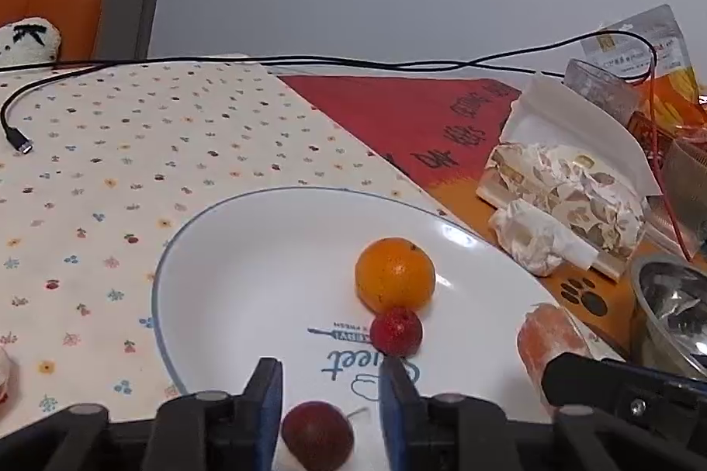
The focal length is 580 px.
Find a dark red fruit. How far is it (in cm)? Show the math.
Position in the image: (394, 331)
Edge pixels: (371, 324), (421, 337)
Size in the image = √((421 - 371)² + (337 - 324)²) = 52 px
Actual size ≈ 2.5 cm
Distance from the camera = focal length · actual size / size in the image = 580 · 2.5 / 52 = 27.9 cm
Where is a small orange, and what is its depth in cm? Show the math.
Position in the image: (394, 271)
Edge pixels: (354, 277), (434, 272)
Size in the image = √((434 - 354)² + (277 - 272)²) = 80 px
Actual size ≈ 4.0 cm
Distance from the camera = focal length · actual size / size in the image = 580 · 4.0 / 80 = 29.0 cm
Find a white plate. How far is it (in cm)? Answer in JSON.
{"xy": [256, 278], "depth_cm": 28.1}
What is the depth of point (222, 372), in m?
0.23
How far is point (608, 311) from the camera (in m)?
0.38
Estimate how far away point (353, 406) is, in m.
0.24
